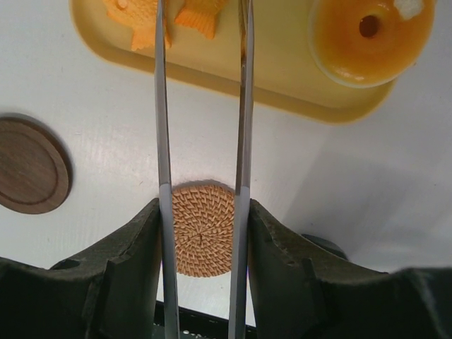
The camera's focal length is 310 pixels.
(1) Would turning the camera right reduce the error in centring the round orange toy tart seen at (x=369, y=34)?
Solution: yes
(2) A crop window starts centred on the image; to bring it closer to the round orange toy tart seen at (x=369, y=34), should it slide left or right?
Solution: right
